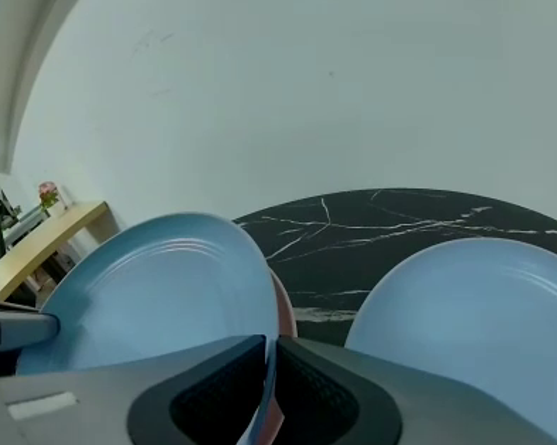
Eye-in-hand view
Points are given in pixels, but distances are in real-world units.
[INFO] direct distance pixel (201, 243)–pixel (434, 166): 323mm
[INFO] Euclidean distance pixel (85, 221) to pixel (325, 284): 878mm
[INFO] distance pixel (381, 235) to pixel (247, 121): 272mm
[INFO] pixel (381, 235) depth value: 234mm
